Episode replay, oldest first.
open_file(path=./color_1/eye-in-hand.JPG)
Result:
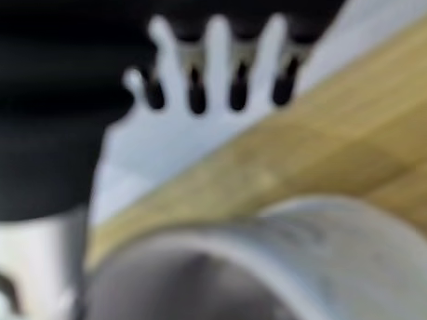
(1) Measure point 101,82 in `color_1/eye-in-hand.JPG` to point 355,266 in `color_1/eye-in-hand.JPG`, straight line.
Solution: 88 mm
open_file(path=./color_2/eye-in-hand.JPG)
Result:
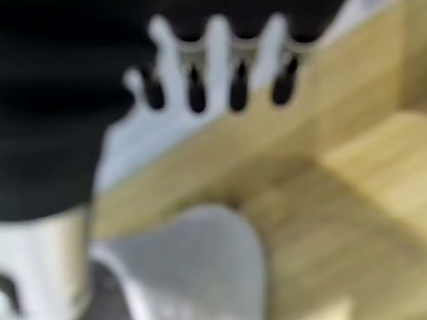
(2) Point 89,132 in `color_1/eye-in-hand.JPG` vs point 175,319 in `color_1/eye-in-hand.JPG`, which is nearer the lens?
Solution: point 89,132 in `color_1/eye-in-hand.JPG`
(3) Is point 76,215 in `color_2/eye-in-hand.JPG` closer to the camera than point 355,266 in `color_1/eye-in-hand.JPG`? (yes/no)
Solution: no
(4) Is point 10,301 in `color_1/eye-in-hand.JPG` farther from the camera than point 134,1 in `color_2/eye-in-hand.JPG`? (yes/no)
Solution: yes
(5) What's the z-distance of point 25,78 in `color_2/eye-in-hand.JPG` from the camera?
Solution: 68 mm
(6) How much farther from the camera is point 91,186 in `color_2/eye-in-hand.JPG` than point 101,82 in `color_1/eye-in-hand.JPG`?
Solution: 44 mm
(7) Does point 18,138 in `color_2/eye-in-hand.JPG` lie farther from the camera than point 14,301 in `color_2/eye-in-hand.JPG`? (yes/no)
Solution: no
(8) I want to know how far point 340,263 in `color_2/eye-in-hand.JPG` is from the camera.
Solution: 168 mm
